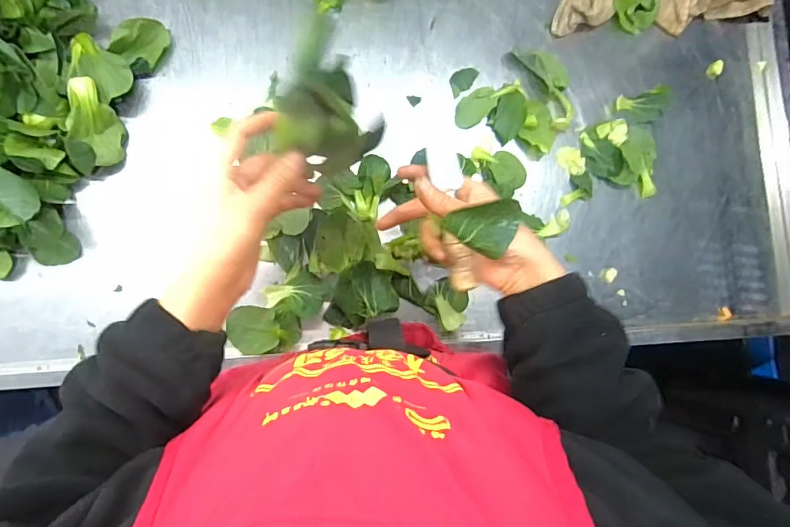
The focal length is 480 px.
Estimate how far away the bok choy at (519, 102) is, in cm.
60.6
